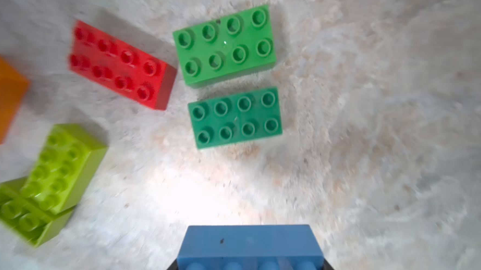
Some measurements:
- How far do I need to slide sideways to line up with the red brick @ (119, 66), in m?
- 0.098 metres to the left
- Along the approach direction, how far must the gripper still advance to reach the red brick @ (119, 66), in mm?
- 90 millimetres
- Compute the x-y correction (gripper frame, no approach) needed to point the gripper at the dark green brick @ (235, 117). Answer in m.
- 0.010 metres to the left and 0.051 metres up
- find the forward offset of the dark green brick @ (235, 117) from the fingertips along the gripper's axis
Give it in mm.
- 75 millimetres
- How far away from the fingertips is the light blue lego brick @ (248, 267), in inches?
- 0.8 inches
